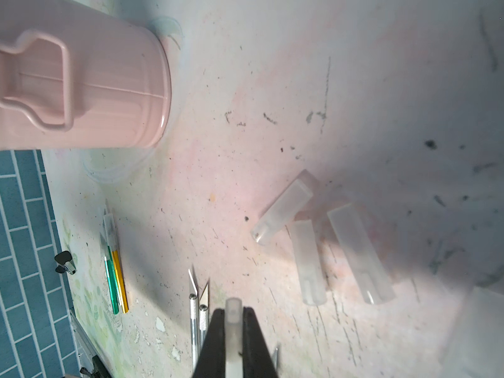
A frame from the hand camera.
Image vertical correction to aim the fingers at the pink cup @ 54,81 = Up
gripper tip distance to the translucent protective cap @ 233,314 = 1.0 cm
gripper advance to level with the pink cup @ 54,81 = 6.2 cm
